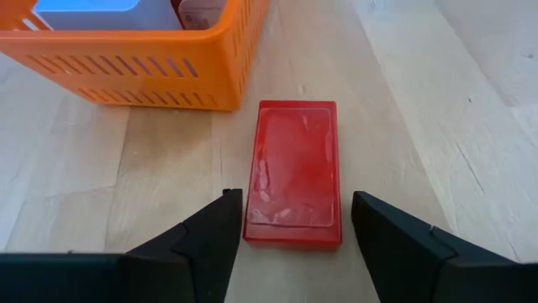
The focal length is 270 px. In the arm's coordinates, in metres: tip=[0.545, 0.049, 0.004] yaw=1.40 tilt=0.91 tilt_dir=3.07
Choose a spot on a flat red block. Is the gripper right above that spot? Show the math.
Flat red block: at (292, 172)
Spot straight below the gripper: (296, 201)
Error right in the picture ≈ 0.000 m
Error up in the picture ≈ 0.007 m
Picture right, in the arm's axes = (cos(yaw), sin(yaw)) = (cos(1.40), sin(1.40)) = (0.170, 0.985)
Picture up, in the arm's axes = (-sin(yaw), cos(yaw)) = (-0.985, 0.170)
Move = error right * picture right + error up * picture up = 0.000 * (0.170, 0.985) + 0.007 * (-0.985, 0.170) = (-0.007, 0.001) m
New position = tip + move = (0.545, 0.049) + (-0.007, 0.001) = (0.538, 0.050) m
Distance to move = sqrt((-0.007)^2 + 0.001^2) = 0.007 m
Lined up (within 0.02 m)? 0.007 < 0.02, so yes
